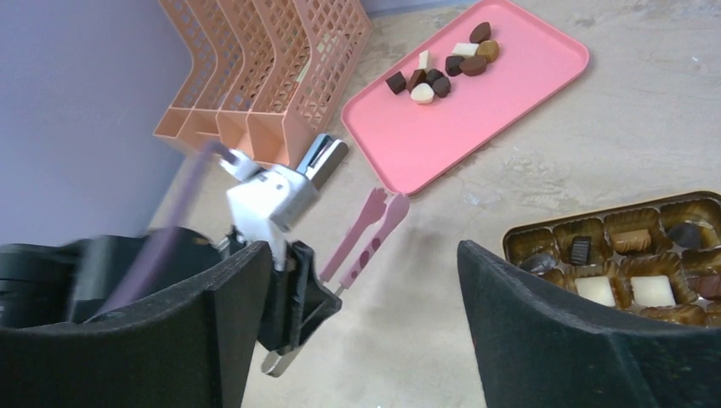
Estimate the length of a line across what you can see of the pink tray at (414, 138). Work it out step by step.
True span ≈ 30.5 cm
Opposite edges: (365, 155), (548, 25)
Span in pixels = √((548 − 365)² + (155 − 25)²) = 224 px
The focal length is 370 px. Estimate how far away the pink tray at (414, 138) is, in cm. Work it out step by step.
Depth = focal length × true span ÷ span in pixels = 370 × 30.5 ÷ 224 = 50.4 cm
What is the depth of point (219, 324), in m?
0.096
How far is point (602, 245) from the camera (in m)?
0.334
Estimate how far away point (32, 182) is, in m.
0.614
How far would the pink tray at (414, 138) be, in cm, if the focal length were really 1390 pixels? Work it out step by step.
Depth = focal length × true span ÷ span in pixels = 1390 × 30.5 ÷ 224 = 189.3 cm
